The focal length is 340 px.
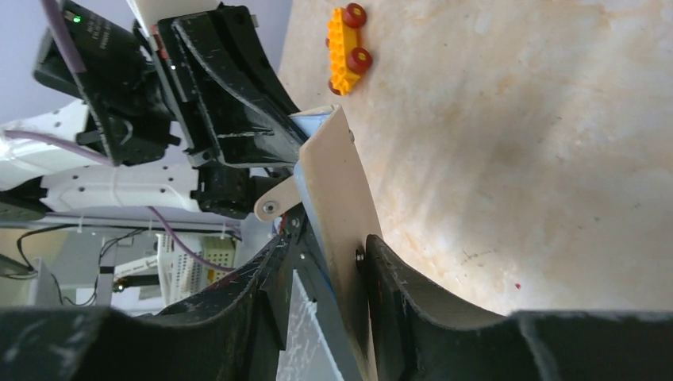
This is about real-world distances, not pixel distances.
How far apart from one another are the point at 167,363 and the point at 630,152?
0.21m

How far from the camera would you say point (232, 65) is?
0.722 ft

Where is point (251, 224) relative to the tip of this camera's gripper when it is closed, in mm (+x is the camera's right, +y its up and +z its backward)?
(-204, -56, -687)

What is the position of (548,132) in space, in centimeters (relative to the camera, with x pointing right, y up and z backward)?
(12.4, 3.5, -19.9)

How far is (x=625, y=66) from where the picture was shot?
6.58 inches

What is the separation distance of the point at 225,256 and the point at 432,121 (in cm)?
80.4

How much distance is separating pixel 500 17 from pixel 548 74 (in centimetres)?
6.2

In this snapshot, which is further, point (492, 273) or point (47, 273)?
point (47, 273)

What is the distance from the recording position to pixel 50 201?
17.72 inches

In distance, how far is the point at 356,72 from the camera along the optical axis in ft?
1.27

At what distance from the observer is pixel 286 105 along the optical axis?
0.22 metres

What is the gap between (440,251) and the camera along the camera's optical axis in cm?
27.0

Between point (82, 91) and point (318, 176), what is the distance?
0.24 metres

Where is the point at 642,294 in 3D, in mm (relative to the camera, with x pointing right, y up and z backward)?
(139, -46, -154)

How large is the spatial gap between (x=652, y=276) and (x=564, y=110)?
0.09m

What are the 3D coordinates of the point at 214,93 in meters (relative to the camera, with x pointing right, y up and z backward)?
(-0.083, 0.068, -0.233)

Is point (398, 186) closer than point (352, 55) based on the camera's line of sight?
Yes

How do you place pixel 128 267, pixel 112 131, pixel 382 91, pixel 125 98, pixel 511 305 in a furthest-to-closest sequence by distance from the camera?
pixel 128 267 > pixel 382 91 > pixel 112 131 > pixel 125 98 > pixel 511 305

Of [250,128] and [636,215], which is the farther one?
[250,128]

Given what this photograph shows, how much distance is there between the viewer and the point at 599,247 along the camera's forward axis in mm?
171

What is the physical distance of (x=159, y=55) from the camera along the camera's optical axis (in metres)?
0.22

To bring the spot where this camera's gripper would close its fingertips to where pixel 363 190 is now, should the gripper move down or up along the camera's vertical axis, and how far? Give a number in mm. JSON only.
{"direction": "up", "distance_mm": 21}

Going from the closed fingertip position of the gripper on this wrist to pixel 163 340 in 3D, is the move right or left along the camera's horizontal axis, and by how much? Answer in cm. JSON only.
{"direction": "left", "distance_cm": 1.8}

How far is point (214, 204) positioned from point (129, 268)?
1069 millimetres

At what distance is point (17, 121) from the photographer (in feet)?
1.20

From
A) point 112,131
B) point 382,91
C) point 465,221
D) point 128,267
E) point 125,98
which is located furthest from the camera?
point 128,267

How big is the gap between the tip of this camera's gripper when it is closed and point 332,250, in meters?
0.03
